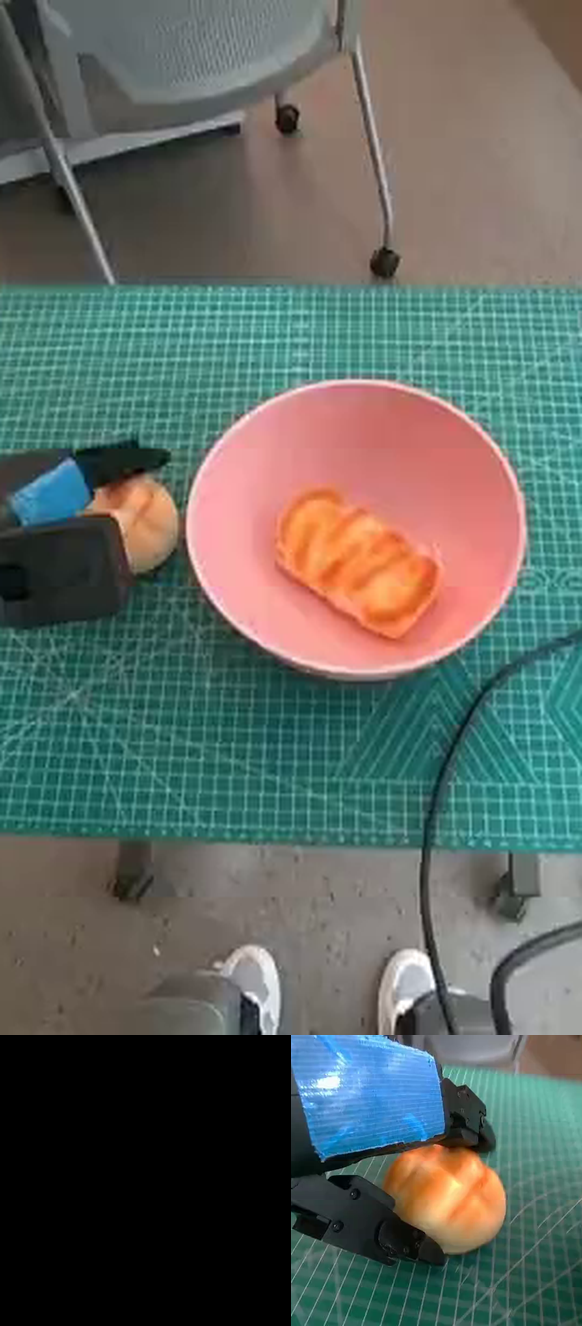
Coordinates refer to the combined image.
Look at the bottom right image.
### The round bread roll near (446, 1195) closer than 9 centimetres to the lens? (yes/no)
No

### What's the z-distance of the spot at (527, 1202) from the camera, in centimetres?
Approximately 18.0 centimetres

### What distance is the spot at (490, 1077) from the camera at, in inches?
Approximately 12.2 inches

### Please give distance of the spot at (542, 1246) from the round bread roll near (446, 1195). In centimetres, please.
Approximately 8.2 centimetres

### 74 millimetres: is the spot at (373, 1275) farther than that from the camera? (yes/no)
Yes

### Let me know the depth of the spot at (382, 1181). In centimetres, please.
Approximately 19.0 centimetres

